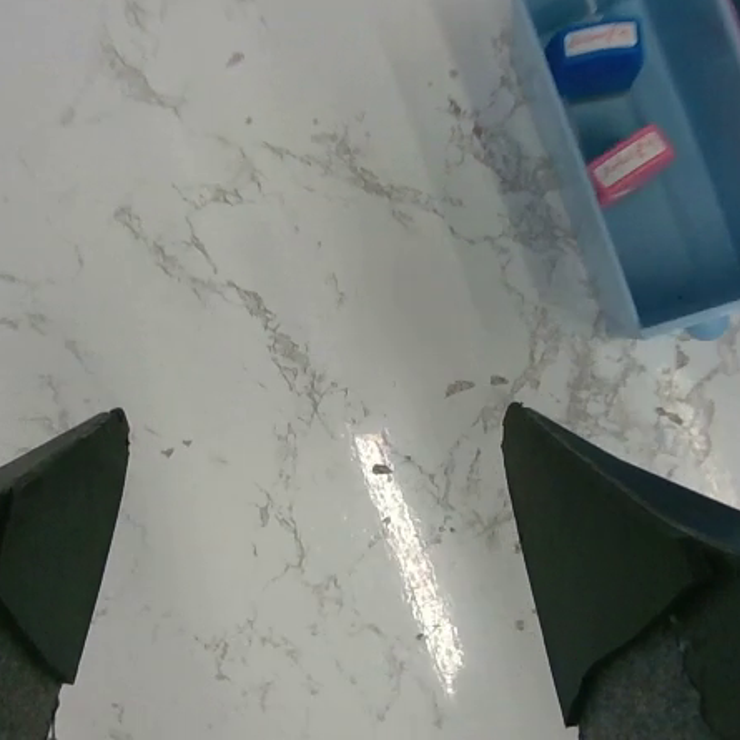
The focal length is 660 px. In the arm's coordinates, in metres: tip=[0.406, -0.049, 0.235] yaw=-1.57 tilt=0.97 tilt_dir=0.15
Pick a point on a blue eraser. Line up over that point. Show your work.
Blue eraser: at (597, 55)
Going straight down, the gripper lands at: (401, 406)
Gap right in the picture ≈ 0.096 m
Gap up in the picture ≈ 0.158 m
Picture right, in the arm's axes = (cos(yaw), sin(yaw)) = (cos(-1.57), sin(-1.57)) = (0.001, -1.000)
Picture up, in the arm's axes = (-sin(yaw), cos(yaw)) = (1.000, 0.001)
Move = gap right * picture right + gap up * picture up = 0.096 * (0.001, -1.000) + 0.158 * (1.000, 0.001) = (0.158, -0.096) m
Goal = tip + move = (0.406, -0.049) + (0.158, -0.096) = (0.564, -0.145) m
Distance to move = sqrt(0.158^2 + (-0.096)^2) = 0.185 m
Lined up already (within 0.02 m)? 0.185 >= 0.02, so no
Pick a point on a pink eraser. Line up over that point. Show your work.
Pink eraser: at (632, 162)
Going straight down, the gripper lands at: (401, 406)
Gap right in the picture ≈ 0.109 m
Gap up in the picture ≈ 0.108 m
Picture right, in the arm's axes = (cos(yaw), sin(yaw)) = (cos(-1.57), sin(-1.57)) = (0.001, -1.000)
Picture up, in the arm's axes = (-sin(yaw), cos(yaw)) = (1.000, 0.001)
Move = gap right * picture right + gap up * picture up = 0.109 * (0.001, -1.000) + 0.108 * (1.000, 0.001) = (0.108, -0.109) m
Goal = tip + move = (0.406, -0.049) + (0.108, -0.109) = (0.514, -0.158) m
Distance to move = sqrt(0.108^2 + (-0.109)^2) = 0.153 m
Lined up already (within 0.02 m)? 0.153 >= 0.02, so no
